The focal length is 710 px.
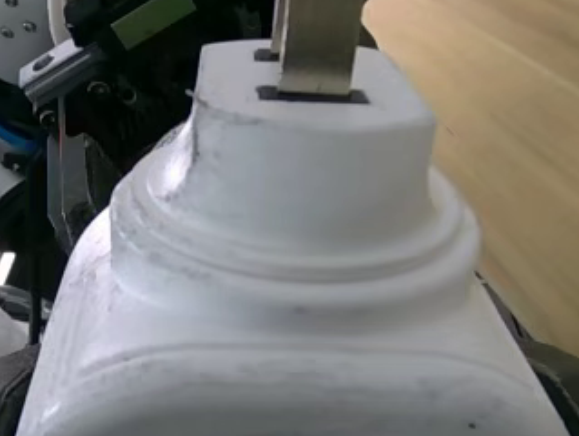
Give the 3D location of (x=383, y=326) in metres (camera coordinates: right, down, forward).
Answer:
(0.008, 0.010, 0.065)

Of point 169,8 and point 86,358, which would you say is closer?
point 86,358

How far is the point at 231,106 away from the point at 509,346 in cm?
3.5

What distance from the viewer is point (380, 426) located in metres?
0.061

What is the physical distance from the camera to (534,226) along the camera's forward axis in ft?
1.158

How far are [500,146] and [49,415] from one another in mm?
366

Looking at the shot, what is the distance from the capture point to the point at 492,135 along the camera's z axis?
15.88 inches

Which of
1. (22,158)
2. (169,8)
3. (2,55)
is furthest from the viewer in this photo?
(22,158)

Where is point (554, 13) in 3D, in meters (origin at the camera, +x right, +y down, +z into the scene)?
(0.136, -0.105, 0.396)

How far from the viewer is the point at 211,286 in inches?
2.48

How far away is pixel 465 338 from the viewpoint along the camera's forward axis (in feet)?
0.220

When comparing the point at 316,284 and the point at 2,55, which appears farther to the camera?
the point at 2,55

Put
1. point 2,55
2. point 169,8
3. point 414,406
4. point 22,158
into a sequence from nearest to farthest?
point 414,406, point 169,8, point 2,55, point 22,158

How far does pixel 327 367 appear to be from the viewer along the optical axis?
61mm

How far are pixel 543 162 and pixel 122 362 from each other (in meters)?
0.336

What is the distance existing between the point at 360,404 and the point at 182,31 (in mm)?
124

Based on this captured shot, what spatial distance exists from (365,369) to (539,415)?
17 millimetres

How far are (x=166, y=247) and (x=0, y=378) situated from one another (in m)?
0.028

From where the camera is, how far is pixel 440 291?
0.221ft

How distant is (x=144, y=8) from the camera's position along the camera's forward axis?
0.159 metres

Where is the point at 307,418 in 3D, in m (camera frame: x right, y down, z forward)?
(0.002, 0.017, 0.060)

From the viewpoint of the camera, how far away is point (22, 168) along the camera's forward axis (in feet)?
1.072

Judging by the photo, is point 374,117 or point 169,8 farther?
point 169,8
